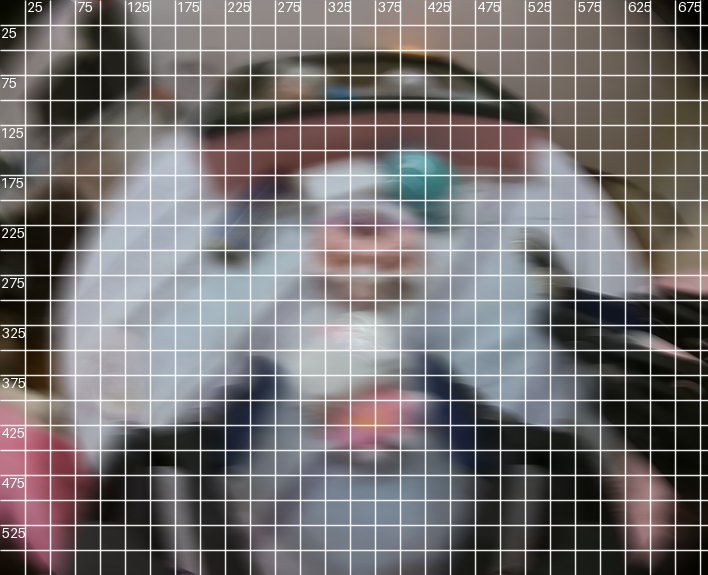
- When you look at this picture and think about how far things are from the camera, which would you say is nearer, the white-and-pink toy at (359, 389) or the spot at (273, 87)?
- The white-and-pink toy at (359, 389)
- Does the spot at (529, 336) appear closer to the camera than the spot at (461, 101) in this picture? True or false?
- True
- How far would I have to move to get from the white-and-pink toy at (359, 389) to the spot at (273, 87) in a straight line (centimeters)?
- About 33.4 cm
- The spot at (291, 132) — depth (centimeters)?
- About 16.0 cm
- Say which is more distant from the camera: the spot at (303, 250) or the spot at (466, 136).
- The spot at (466, 136)
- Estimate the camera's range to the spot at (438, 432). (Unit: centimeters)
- About 9.5 cm
